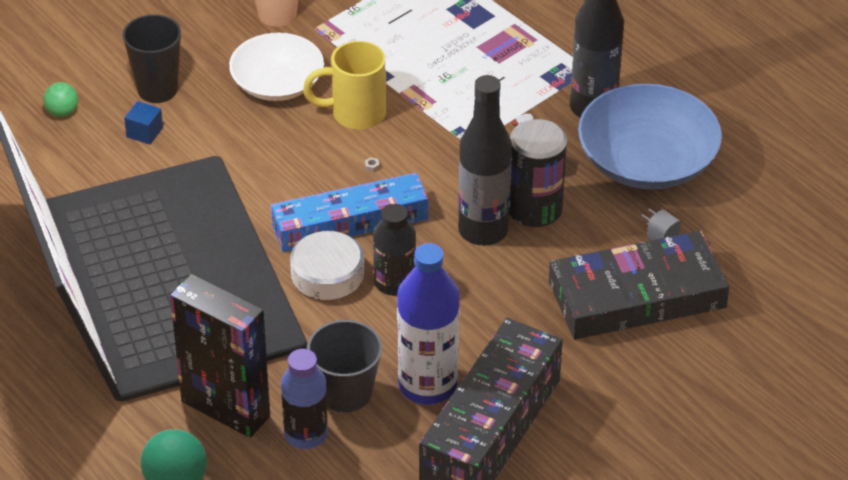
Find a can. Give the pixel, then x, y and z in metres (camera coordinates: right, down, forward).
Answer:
(327, 265), at (-0.111, 0.029, 2.768)

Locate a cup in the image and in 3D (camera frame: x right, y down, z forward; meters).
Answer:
(347,362), at (-0.086, 0.137, 2.686)

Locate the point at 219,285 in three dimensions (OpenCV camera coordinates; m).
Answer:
(-0.237, 0.053, 2.777)

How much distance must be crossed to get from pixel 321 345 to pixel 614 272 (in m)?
0.357

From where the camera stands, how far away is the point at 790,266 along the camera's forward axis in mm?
2818

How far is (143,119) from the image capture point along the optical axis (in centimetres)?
294.1

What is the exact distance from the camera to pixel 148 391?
2.671m

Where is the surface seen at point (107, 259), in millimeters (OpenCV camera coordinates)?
(-370, 23, 2804)

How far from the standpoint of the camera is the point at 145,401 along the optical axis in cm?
267.0

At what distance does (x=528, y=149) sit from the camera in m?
2.778

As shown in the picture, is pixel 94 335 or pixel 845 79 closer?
pixel 94 335

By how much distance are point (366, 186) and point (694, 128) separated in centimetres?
41.9

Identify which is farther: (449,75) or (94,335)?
(449,75)

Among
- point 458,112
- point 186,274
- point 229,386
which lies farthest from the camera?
point 458,112

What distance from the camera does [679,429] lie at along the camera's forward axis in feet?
8.676

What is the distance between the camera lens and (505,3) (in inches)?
123.92

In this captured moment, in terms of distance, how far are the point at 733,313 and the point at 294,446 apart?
0.536 meters

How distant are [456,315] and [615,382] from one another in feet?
0.722

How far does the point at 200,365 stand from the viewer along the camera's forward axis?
102.25 inches
